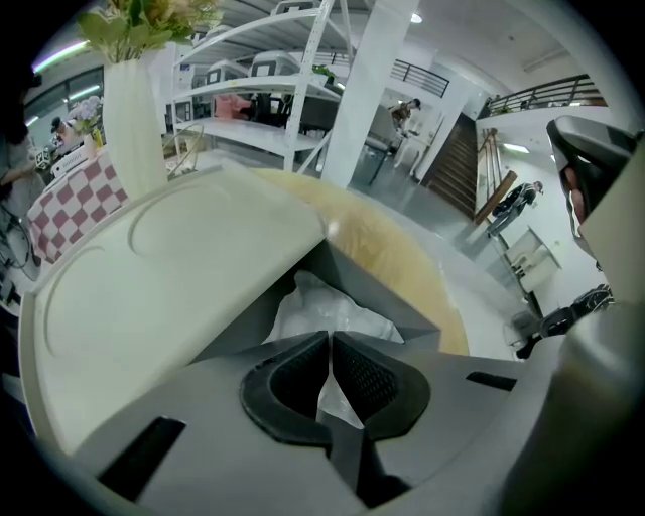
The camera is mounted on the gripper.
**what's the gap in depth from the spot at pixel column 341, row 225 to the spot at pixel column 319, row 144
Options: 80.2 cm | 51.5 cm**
80.2 cm

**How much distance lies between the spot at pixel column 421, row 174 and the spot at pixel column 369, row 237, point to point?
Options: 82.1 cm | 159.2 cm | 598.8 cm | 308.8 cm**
308.8 cm

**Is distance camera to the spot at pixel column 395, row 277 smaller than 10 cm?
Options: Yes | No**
No

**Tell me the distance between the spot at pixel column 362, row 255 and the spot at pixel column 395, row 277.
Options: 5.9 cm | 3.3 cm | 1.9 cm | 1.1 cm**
5.9 cm

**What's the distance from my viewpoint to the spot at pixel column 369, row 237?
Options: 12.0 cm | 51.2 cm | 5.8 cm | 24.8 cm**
24.8 cm

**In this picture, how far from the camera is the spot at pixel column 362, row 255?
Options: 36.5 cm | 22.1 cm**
22.1 cm

